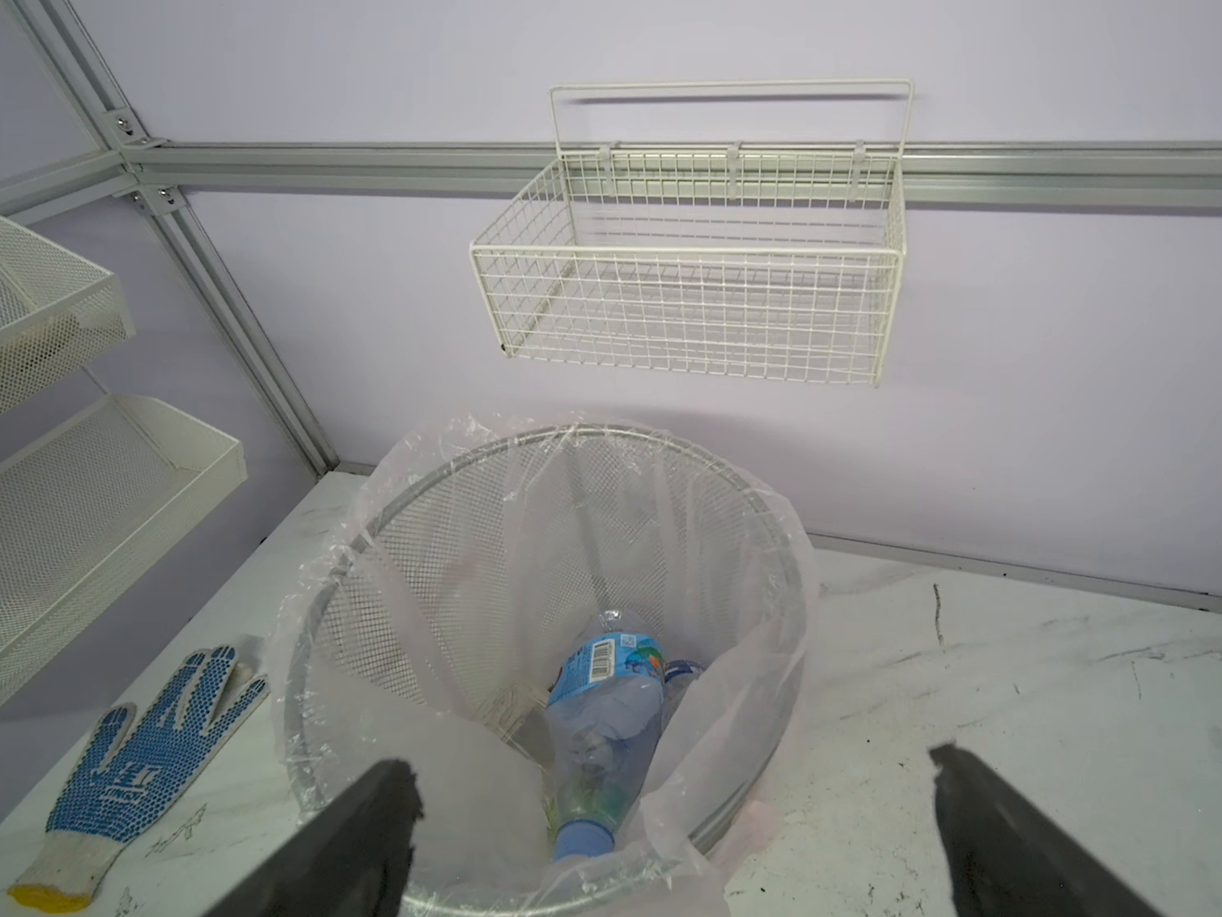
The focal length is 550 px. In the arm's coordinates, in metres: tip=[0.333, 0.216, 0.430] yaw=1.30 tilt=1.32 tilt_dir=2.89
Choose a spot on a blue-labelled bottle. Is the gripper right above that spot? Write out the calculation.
Blue-labelled bottle: at (608, 693)
Where the gripper would land: below the picture
Gap right in the picture ≈ -0.066 m
Gap up in the picture ≈ 0.158 m
Picture right, in the arm's axes = (cos(yaw), sin(yaw)) = (cos(1.30), sin(1.30)) = (0.267, 0.964)
Picture up, in the arm's axes = (-sin(yaw), cos(yaw)) = (-0.964, 0.267)
Move = gap right × picture right + gap up × picture up = -0.066 × (0.267, 0.964) + 0.158 × (-0.964, 0.267) = (-0.170, -0.021) m
New position = tip + move = (0.333, 0.216) + (-0.170, -0.021) = (0.163, 0.195) m
Distance to move = √((-0.170)² + (-0.021)²) = 0.171 m
Lined up (within 0.02 m)? 0.171 ≥ 0.02, so no
